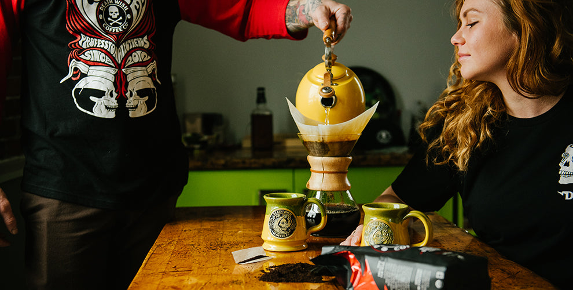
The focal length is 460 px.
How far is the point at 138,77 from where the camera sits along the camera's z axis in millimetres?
1158

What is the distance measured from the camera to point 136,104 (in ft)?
3.78

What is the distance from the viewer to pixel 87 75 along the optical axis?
1108 mm

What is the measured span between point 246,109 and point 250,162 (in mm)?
618

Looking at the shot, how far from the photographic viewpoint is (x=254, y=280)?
30.0 inches

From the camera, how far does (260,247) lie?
36.6 inches

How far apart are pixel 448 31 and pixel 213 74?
4.65 ft

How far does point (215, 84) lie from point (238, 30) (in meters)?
1.30

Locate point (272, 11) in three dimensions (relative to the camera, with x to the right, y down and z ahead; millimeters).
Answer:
(-40, -389, 1328)

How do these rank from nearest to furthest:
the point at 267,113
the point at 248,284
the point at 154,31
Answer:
the point at 248,284
the point at 154,31
the point at 267,113

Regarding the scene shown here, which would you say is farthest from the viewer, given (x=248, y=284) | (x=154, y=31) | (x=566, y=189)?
(x=154, y=31)

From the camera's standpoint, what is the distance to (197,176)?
2.18 metres

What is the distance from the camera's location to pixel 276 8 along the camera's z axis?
1.32 metres

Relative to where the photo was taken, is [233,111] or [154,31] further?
[233,111]

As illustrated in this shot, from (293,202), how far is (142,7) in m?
0.67

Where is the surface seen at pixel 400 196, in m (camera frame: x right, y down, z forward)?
(0.32, 0.14, 1.26)

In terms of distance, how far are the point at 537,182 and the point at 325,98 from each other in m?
0.53

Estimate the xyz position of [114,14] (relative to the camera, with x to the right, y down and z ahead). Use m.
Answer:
(-0.43, -0.32, 1.14)

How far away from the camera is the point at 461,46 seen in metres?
1.15

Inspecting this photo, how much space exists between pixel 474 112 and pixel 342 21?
0.45 meters

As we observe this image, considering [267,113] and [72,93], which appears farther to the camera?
[267,113]

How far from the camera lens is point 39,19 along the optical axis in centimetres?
110
